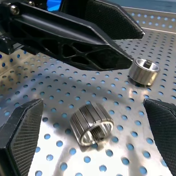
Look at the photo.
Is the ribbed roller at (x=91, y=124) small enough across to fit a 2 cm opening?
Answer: No
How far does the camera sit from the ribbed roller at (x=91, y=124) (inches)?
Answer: 4.7 in
